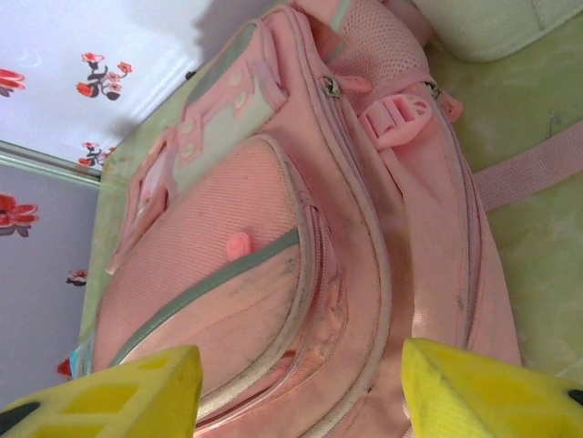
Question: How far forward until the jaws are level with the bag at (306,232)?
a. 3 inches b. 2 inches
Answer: a. 3 inches

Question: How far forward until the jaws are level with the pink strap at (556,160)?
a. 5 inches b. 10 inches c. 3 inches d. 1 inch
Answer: a. 5 inches

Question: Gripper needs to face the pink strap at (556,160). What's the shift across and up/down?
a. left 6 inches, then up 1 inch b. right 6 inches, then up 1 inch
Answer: b. right 6 inches, then up 1 inch

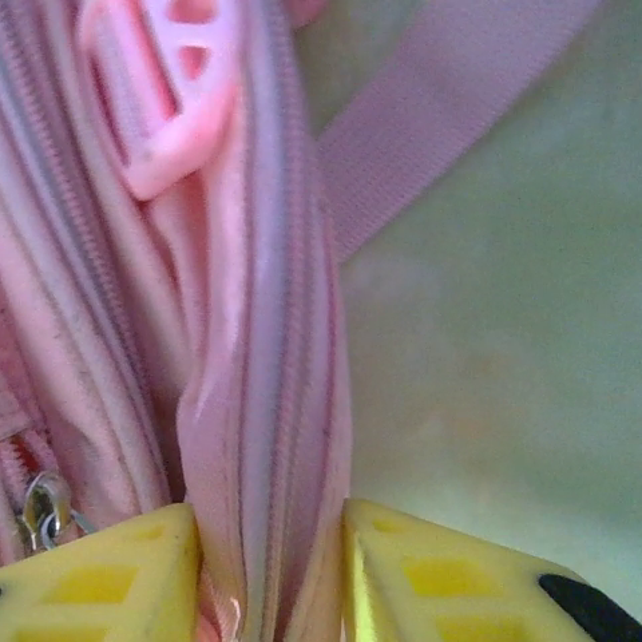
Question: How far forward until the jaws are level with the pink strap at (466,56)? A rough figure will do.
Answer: 2 inches

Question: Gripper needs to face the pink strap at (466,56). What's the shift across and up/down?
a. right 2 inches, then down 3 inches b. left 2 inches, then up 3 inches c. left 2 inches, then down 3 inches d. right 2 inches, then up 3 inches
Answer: d. right 2 inches, then up 3 inches

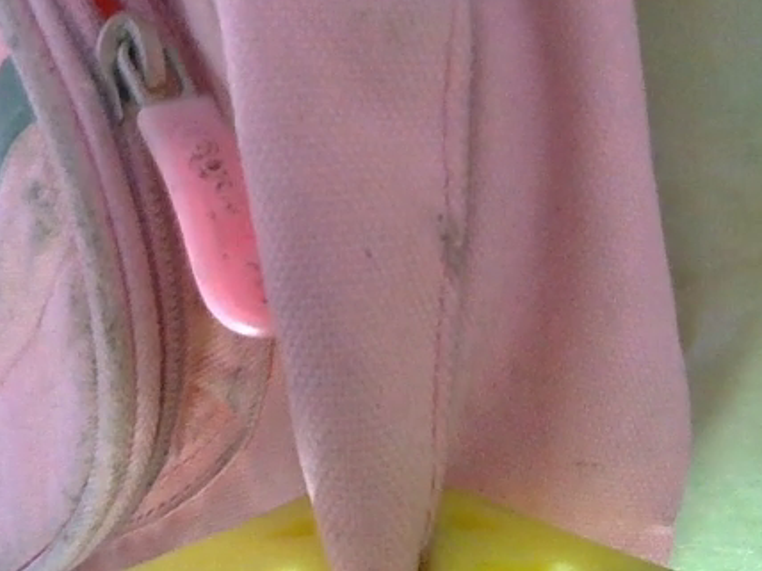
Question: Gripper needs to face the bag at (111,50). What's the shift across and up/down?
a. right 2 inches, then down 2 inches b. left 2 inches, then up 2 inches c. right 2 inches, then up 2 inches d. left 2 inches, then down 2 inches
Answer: b. left 2 inches, then up 2 inches

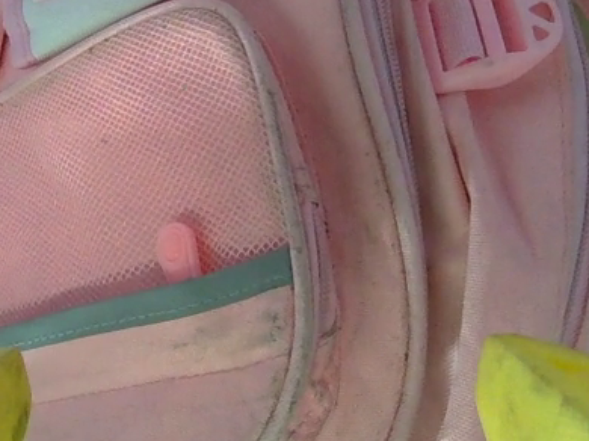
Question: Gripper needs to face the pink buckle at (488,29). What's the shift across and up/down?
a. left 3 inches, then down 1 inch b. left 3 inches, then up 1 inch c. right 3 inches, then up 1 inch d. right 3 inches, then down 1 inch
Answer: c. right 3 inches, then up 1 inch

